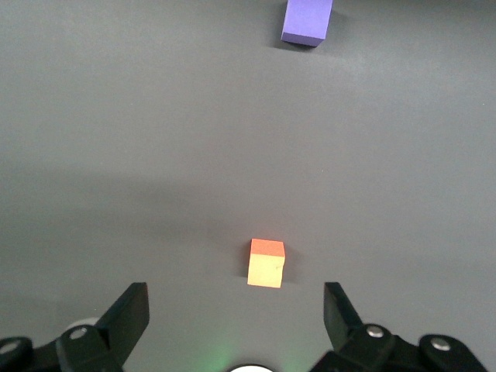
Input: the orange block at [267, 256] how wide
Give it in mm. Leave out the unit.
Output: 58
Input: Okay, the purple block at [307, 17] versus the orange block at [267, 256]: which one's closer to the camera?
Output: purple block
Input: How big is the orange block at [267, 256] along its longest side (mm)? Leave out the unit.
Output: 84
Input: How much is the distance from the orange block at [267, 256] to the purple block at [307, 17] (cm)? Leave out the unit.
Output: 37.7
